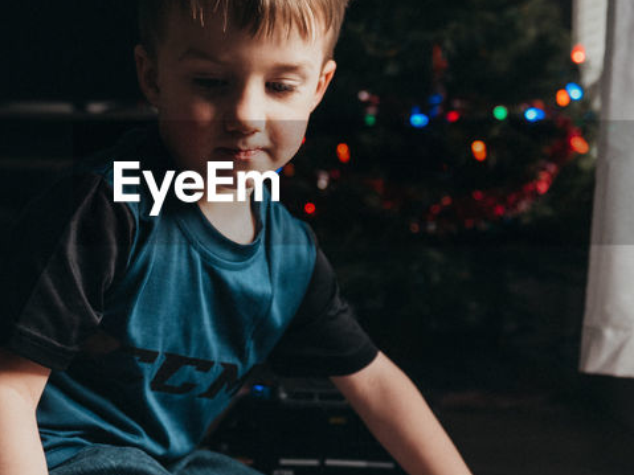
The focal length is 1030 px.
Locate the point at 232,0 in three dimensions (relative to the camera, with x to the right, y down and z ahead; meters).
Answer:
(-0.06, -0.18, 0.76)

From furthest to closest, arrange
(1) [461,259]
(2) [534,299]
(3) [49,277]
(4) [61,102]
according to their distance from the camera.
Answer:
(4) [61,102]
(2) [534,299]
(1) [461,259]
(3) [49,277]

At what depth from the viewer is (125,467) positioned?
80 cm

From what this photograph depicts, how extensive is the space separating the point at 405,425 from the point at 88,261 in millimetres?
342

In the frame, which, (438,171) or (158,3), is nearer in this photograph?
(158,3)

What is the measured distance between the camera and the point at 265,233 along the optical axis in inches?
35.0

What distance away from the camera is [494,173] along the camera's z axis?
2.05 metres

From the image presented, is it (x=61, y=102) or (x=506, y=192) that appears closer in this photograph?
(x=506, y=192)

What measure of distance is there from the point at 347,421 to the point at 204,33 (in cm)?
56

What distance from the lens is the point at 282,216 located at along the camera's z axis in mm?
929

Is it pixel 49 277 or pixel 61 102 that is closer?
pixel 49 277

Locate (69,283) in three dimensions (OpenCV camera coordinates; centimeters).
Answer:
(-17, 3, 72)

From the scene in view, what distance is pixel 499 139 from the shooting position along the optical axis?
2042 millimetres

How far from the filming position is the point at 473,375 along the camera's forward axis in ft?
7.13

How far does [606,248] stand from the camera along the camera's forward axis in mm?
1152

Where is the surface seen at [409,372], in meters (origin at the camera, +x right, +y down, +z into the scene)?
(0.18, 0.26, 2.03)

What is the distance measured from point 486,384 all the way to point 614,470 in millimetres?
616

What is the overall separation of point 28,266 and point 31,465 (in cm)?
14

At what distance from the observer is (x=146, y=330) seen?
810 mm

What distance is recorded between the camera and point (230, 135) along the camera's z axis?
0.78 meters

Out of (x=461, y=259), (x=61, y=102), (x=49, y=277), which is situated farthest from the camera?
(x=61, y=102)

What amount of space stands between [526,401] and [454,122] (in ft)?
2.12

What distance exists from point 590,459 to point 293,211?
2.42ft
